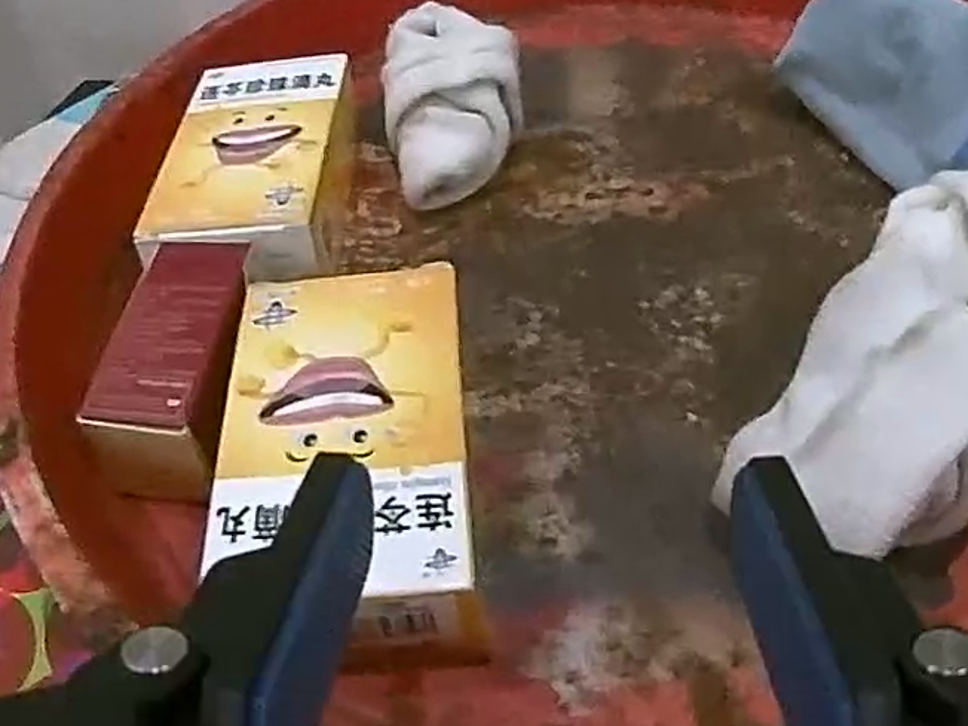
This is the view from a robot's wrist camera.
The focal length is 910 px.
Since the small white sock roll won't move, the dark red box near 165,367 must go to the right in the image to meet it.
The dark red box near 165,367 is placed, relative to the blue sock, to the left in this shot.
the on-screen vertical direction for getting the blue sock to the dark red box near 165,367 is down
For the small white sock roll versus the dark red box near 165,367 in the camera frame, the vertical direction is up.
